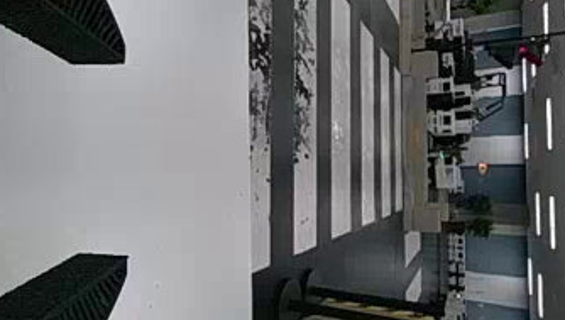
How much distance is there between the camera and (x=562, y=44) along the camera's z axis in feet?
25.314

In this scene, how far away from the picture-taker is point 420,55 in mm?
6308

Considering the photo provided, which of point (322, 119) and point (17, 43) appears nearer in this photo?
point (17, 43)

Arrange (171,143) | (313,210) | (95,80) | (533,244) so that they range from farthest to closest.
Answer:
1. (533,244)
2. (313,210)
3. (171,143)
4. (95,80)

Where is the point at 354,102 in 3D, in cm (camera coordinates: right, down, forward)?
(72.7, -59.0, 380.2)

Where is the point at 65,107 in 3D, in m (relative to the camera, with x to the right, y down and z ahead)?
(-0.199, -0.048, 0.324)

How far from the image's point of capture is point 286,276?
2384 millimetres

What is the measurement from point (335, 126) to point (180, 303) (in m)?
2.941

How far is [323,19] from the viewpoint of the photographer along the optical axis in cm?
307.0

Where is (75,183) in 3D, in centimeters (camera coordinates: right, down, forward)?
(-19.3, 2.2, 33.1)

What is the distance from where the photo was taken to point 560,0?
25.069 ft

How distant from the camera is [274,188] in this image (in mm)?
2259

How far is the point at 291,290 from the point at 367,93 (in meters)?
2.651

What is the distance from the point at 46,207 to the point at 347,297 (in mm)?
2519

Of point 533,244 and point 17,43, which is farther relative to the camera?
point 533,244

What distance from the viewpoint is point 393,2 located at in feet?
18.885

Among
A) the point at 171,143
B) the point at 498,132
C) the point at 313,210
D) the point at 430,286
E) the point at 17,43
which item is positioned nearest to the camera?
the point at 17,43

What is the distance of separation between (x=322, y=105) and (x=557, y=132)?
781.3cm

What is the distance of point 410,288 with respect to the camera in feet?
22.051

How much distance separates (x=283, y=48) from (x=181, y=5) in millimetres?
1994

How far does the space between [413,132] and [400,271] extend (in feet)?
8.256

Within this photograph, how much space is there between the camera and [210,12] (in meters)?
0.515

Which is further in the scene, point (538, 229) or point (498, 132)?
point (498, 132)
